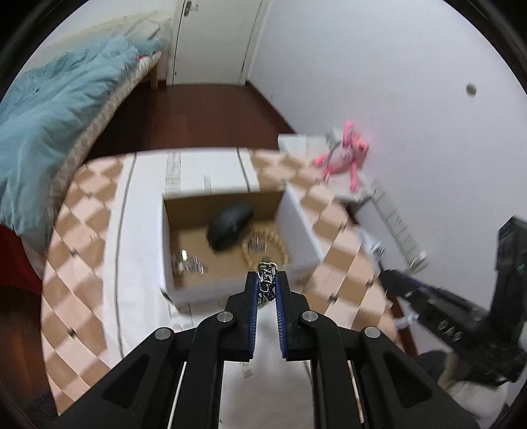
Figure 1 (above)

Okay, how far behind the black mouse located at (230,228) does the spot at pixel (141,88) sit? roughly 1279 millimeters
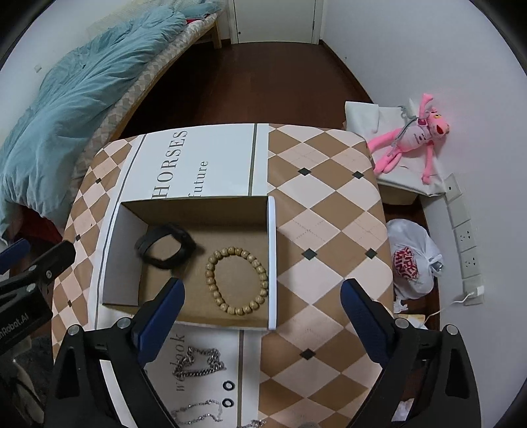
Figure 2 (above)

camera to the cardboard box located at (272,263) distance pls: roughly 163 millimeters
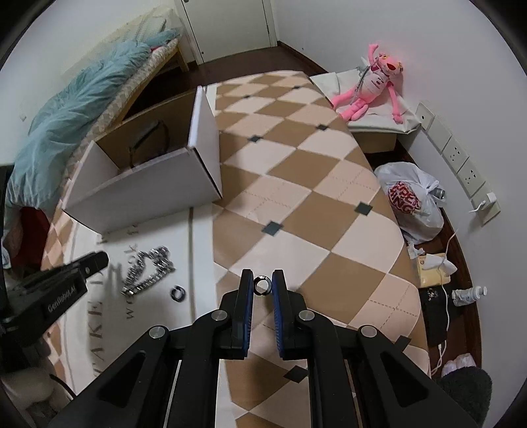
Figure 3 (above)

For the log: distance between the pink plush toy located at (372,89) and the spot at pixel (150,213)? roughly 793 millimeters
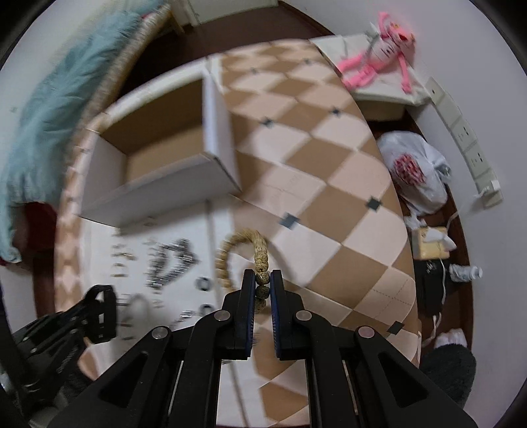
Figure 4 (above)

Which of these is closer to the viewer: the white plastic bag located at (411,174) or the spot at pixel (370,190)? the spot at pixel (370,190)
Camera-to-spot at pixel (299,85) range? roughly 222 millimeters
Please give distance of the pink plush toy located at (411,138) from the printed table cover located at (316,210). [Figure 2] roughly 603 millimeters
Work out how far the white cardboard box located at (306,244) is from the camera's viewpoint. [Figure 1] roughly 258 millimeters
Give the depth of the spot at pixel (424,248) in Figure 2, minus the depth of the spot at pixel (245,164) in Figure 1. 96 millimeters
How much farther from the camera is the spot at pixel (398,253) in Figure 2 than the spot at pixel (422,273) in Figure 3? 98 millimeters
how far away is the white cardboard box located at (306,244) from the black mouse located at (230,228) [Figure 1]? roughly 99 millimeters
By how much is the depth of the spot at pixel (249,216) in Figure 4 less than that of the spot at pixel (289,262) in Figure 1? 100 millimeters
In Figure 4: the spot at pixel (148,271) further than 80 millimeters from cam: yes
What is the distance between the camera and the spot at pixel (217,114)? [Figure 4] roughly 163 millimeters
